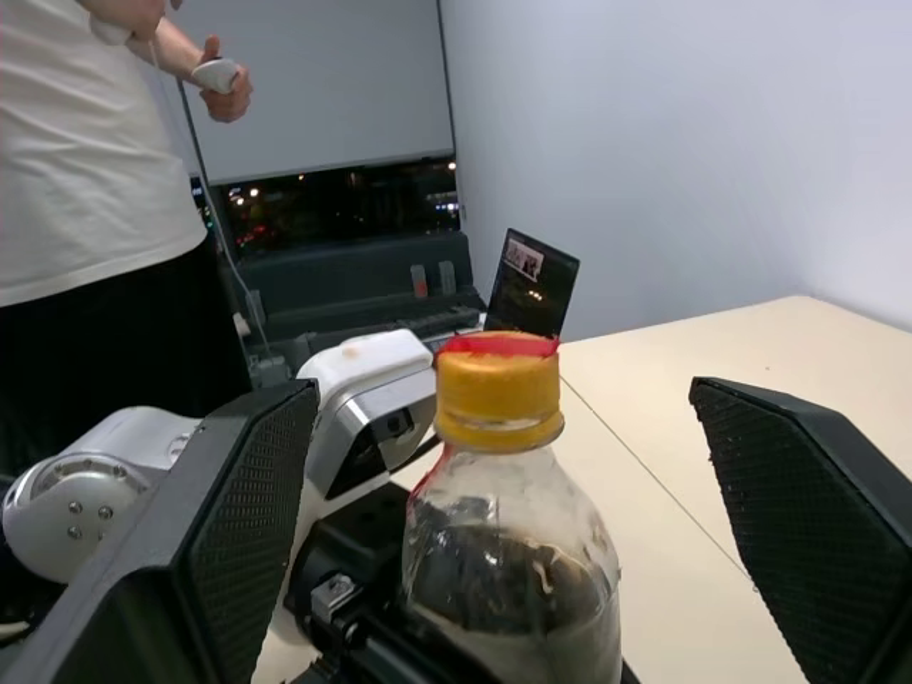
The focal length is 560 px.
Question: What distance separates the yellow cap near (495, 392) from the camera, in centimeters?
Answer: 10.5 cm.

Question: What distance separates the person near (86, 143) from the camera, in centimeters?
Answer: 70.4 cm.

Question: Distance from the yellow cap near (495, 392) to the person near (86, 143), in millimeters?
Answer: 805 mm.

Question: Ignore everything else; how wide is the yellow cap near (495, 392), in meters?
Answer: 0.024 m.

